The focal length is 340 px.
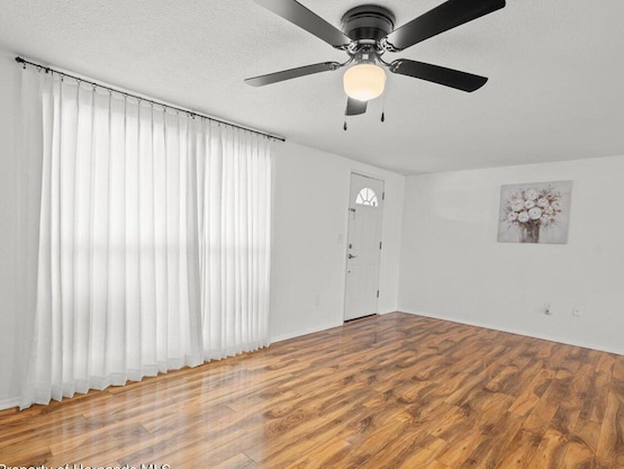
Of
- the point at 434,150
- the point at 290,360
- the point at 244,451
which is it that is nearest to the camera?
the point at 244,451

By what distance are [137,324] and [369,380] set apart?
2.13 metres

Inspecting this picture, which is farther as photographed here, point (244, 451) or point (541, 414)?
point (541, 414)

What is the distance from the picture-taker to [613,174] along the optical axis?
442cm

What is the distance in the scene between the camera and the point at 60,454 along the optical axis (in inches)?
77.7

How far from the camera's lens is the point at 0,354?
236 cm

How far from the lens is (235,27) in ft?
6.11

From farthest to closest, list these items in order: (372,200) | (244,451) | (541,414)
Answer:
(372,200)
(541,414)
(244,451)

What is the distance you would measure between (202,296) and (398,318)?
140 inches

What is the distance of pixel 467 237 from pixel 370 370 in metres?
3.19

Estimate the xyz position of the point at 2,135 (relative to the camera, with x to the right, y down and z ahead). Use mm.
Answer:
(-2148, -688, 2317)

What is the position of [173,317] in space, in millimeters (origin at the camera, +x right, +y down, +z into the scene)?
(-1301, 779, 3223)

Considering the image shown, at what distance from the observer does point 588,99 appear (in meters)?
2.68

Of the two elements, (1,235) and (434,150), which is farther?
(434,150)

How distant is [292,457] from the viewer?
207 cm

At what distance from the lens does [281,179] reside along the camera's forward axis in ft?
13.9

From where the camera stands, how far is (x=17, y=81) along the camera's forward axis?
2348mm

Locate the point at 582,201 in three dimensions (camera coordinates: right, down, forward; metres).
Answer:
(3.61, -0.44, 4.63)

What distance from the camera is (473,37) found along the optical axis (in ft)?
6.20

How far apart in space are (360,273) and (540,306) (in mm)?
2555

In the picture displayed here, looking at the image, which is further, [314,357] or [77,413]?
[314,357]

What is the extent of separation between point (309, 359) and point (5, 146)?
3176 millimetres

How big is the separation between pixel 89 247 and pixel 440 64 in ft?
9.49
